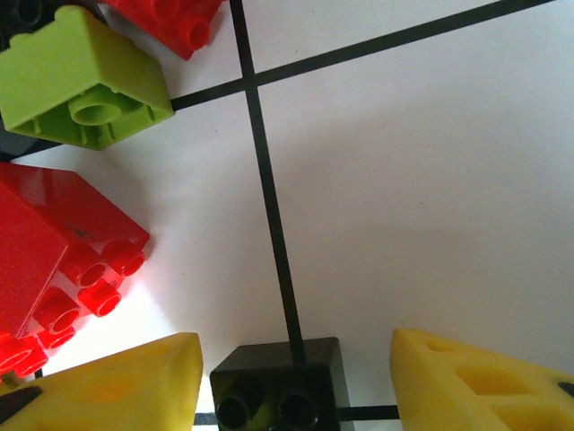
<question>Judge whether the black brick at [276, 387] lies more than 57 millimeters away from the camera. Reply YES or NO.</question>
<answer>YES.</answer>
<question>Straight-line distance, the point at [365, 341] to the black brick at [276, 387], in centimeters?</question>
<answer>Somewhere around 2.7 centimeters.</answer>
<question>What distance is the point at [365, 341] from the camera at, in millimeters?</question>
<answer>Maybe 98 millimeters.</answer>
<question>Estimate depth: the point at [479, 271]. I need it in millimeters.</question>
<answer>The point at [479, 271] sits about 90 millimeters away.</answer>
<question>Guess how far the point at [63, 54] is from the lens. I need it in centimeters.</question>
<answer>Estimated at 8.5 centimeters.</answer>
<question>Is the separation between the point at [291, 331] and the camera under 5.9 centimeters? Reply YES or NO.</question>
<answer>NO.</answer>
